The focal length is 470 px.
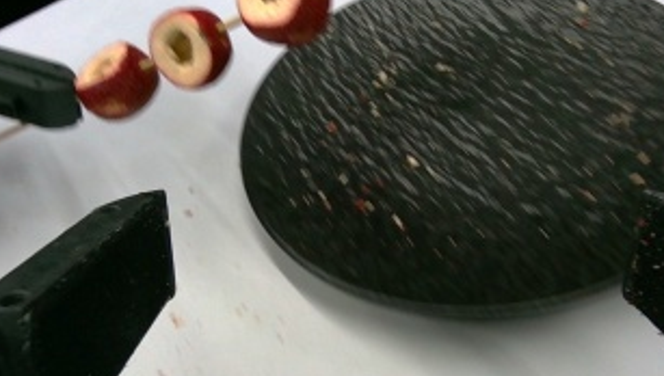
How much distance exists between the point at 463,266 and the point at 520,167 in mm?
54

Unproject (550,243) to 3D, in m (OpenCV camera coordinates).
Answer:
(0.076, 0.019, 0.161)

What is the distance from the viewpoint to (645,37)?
20.0 centimetres

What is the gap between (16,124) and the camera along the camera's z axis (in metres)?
0.333

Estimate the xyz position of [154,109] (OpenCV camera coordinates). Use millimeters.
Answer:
(-113, -51, 303)

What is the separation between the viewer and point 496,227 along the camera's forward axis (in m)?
0.173

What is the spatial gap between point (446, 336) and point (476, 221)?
0.044 metres

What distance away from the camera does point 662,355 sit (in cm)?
14.6

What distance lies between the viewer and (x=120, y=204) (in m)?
0.084

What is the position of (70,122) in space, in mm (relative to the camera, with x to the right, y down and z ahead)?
(-110, -28, 201)

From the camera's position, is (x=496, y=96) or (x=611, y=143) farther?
(x=496, y=96)

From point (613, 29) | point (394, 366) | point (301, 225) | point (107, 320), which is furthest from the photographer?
point (613, 29)

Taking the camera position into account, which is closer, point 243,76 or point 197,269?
point 197,269

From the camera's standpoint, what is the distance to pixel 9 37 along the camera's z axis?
1.367ft

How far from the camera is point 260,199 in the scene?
0.663 feet

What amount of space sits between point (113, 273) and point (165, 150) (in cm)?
21.2

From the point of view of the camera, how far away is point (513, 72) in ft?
0.728

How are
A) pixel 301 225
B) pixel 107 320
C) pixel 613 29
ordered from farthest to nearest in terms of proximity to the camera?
pixel 613 29, pixel 301 225, pixel 107 320

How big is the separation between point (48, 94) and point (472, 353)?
0.623ft

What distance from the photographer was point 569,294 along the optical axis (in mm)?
142

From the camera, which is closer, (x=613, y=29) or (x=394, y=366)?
(x=394, y=366)

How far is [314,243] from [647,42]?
0.171 m

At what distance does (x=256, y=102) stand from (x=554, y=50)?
0.492 ft
